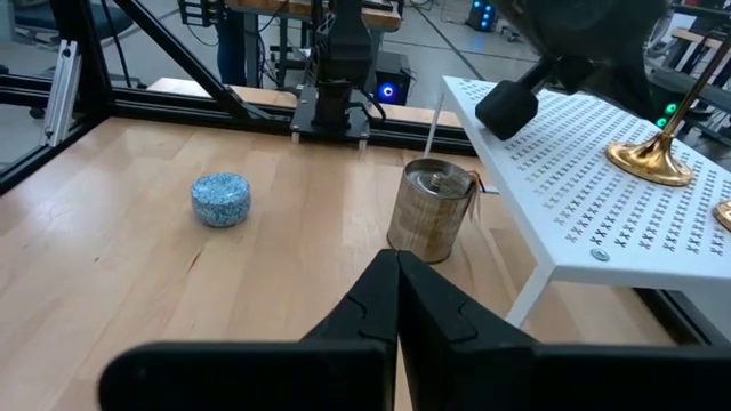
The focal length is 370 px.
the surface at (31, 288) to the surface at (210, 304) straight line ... 15.2 centimeters.
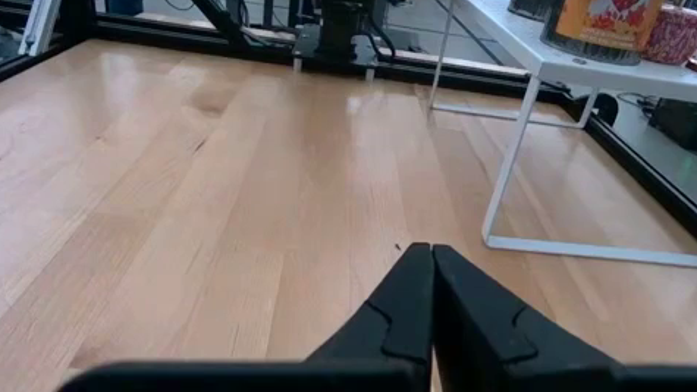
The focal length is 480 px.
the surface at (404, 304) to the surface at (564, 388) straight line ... 3.4 centimeters.
